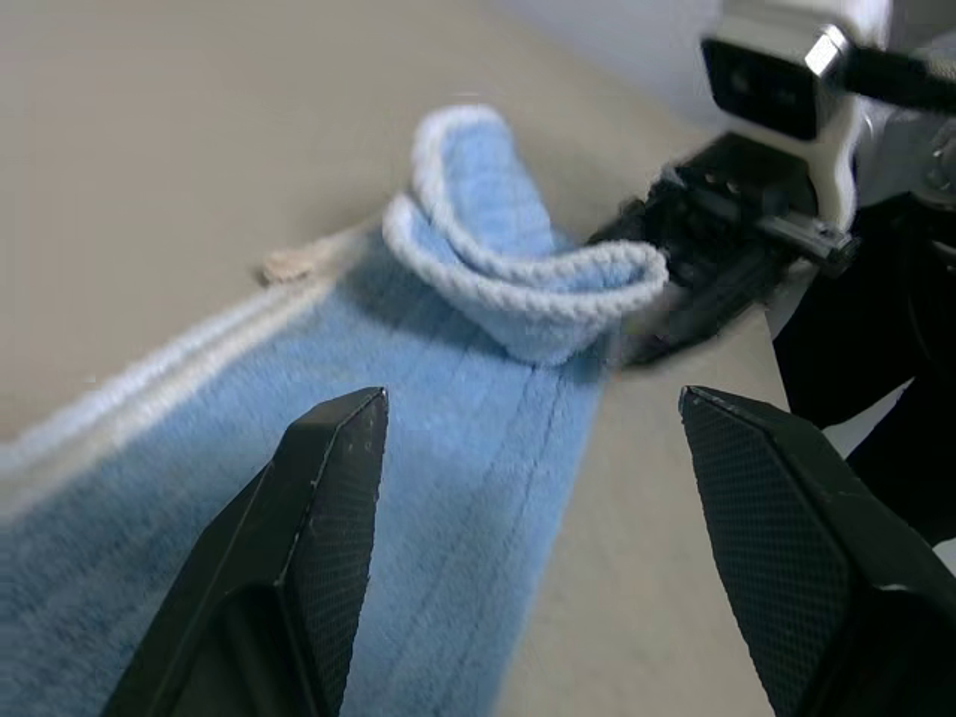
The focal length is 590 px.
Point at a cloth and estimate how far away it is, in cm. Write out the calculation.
Pixel: (475, 238)
Edges: (412, 157), (611, 326)
Span in the image = sqrt((611 - 412)**2 + (326 - 157)**2) = 261 px
True span ~ 8.0 cm
Depth = focal length * true span / span in the image = 590 * 8.0 / 261 = 18.1 cm
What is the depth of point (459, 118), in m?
0.194
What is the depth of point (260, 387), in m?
0.154
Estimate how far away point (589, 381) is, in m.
0.219
